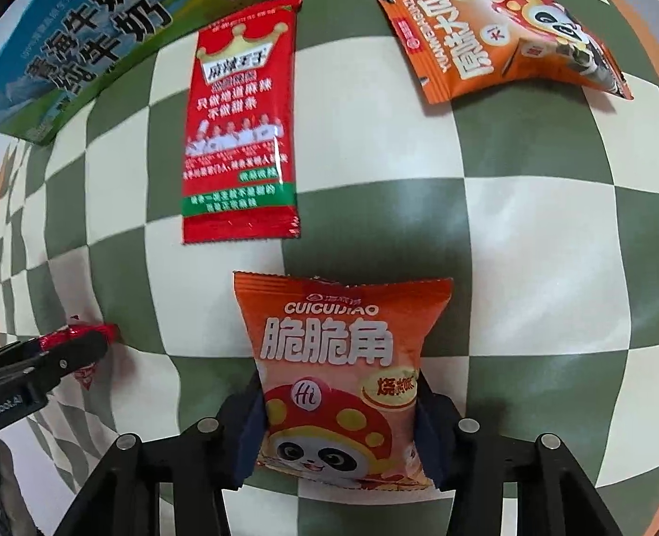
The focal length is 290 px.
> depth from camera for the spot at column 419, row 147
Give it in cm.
Estimated at 10.2 cm.
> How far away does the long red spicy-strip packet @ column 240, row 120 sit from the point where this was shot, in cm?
11.6 cm.
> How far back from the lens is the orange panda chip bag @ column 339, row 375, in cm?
Approximately 8.9 cm.
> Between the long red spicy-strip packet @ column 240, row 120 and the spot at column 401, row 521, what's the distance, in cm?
Roughly 22.4 cm in a straight line.
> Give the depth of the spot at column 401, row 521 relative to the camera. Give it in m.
Approximately 0.114 m.
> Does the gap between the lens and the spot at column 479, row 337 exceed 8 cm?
yep
